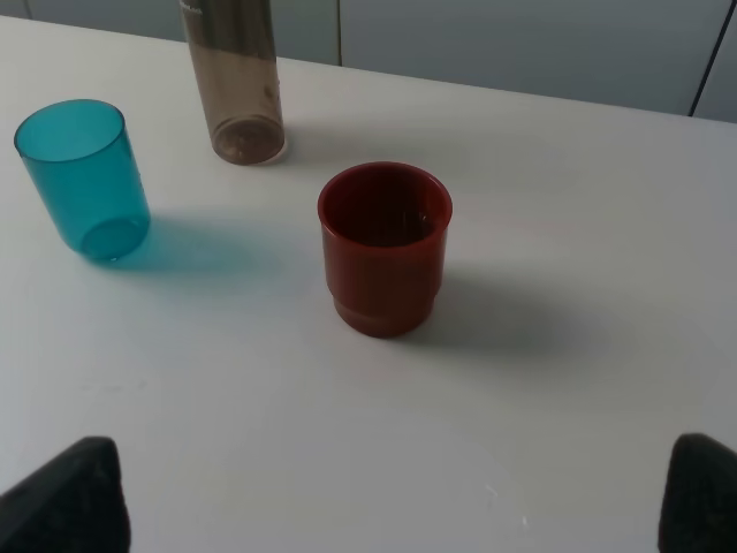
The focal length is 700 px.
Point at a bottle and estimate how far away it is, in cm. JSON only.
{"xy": [235, 82], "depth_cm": 53.3}
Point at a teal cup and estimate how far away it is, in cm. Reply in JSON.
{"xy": [84, 177], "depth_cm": 45.5}
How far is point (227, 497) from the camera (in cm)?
39.0
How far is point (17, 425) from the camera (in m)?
0.42
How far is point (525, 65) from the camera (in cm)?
77.9
